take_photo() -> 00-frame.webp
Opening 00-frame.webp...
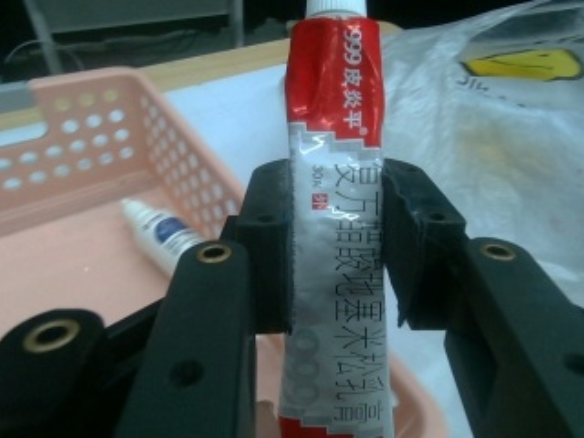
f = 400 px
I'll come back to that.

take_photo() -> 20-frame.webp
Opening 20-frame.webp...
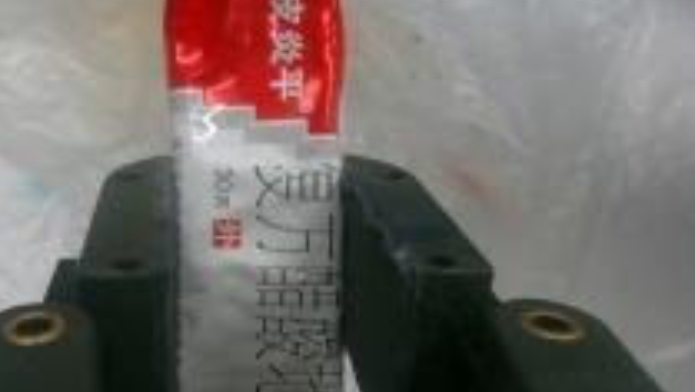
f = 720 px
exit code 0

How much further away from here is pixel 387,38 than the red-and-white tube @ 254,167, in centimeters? 22.8 cm
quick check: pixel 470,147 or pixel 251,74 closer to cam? pixel 251,74
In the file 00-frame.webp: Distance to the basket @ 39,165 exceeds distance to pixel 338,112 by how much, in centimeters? 18.7 cm
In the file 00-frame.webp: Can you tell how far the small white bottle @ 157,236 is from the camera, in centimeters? 24.3 cm
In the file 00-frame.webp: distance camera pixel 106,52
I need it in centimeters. 168.4 cm
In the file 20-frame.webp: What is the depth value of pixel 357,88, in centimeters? 29.1 cm
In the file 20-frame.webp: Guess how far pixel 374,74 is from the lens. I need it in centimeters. 30.2 cm
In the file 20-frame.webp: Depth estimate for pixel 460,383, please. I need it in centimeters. 8.1 cm
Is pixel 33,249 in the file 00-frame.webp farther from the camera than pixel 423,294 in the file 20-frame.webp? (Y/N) Y
